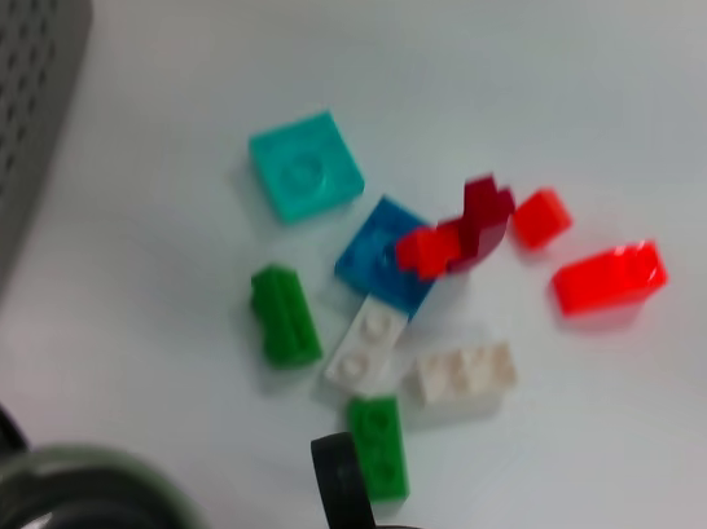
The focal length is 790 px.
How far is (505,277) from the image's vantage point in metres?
0.280

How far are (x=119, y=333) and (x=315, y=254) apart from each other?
70mm

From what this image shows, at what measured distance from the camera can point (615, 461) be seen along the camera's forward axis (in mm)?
259

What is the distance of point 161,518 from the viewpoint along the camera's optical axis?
0.216 m

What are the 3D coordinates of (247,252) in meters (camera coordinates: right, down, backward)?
(-0.036, -0.004, -0.273)

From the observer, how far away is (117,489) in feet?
0.706

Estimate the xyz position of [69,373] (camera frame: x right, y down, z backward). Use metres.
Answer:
(-0.089, 0.034, -0.251)

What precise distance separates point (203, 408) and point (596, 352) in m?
0.134

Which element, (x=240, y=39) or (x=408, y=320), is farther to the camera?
(x=240, y=39)

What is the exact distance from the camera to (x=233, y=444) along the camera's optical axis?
0.248 m

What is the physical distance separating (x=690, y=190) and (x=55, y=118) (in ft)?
0.753

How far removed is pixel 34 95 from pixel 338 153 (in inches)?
3.90

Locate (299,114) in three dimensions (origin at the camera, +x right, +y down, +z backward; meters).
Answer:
(-0.020, -0.056, -0.296)

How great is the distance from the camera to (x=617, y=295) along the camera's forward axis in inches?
10.44

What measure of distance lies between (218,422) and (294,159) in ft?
0.308

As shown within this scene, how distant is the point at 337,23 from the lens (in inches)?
12.34

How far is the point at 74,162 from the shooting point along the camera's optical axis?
0.279m

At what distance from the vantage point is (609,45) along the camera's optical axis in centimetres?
32.3
